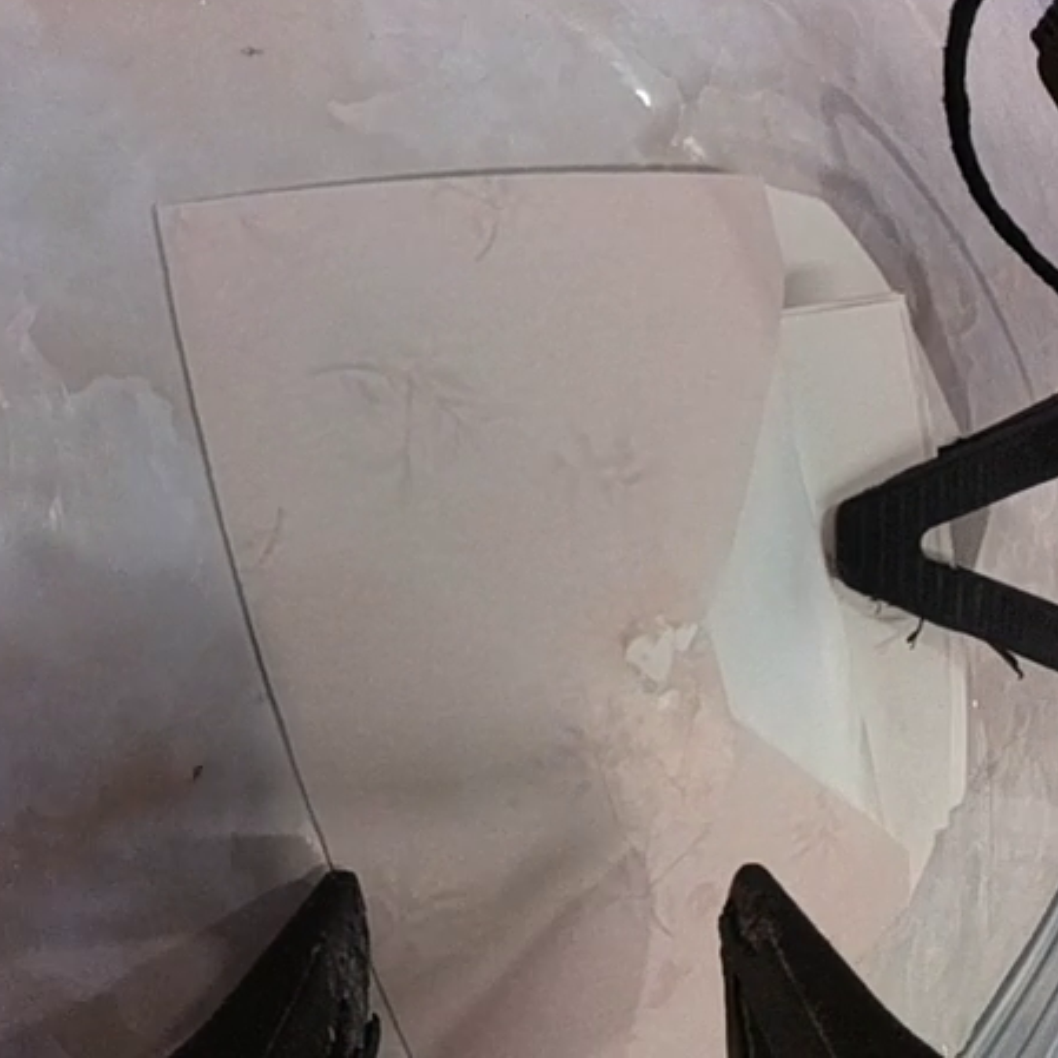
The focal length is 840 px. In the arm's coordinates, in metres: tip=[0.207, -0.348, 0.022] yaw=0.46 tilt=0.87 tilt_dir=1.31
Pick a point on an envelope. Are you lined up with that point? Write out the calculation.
Envelope: pixel (488, 519)
Spot straight below the gripper: (474, 877)
Gap right in the picture: about 0.003 m
Gap up in the picture: about 0.050 m
Picture right, in the arm's axes = (cos(yaw), sin(yaw)) = (cos(0.46), sin(0.46)) = (0.896, 0.444)
Picture up, in the arm's axes = (-sin(yaw), cos(yaw)) = (-0.444, 0.896)
Move = gap right * picture right + gap up * picture up = 0.003 * (0.896, 0.444) + 0.050 * (-0.444, 0.896) = (-0.020, 0.046) m
New position = tip + move = (0.207, -0.348) + (-0.020, 0.046) = (0.187, -0.302) m
Distance to move = sqrt((-0.020)^2 + 0.046^2) = 0.050 m
Lined up (within 0.02 m)? 0.050 >= 0.02, so no
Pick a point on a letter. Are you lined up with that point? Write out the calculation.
Letter: pixel (828, 620)
Spot straight below the gripper: (474, 877)
Gap right in the picture: about 0.074 m
Gap up in the picture: about 0.034 m
Picture right, in the arm's axes = (cos(yaw), sin(yaw)) = (cos(0.46), sin(0.46)) = (0.896, 0.444)
Picture up, in the arm's axes = (-sin(yaw), cos(yaw)) = (-0.444, 0.896)
Move = gap right * picture right + gap up * picture up = 0.074 * (0.896, 0.444) + 0.034 * (-0.444, 0.896) = (0.051, 0.063) m
New position = tip + move = (0.207, -0.348) + (0.051, 0.063) = (0.258, -0.285) m
Distance to move = sqrt(0.051^2 + 0.063^2) = 0.081 m
Lined up (within 0.02 m)? 0.081 >= 0.02, so no
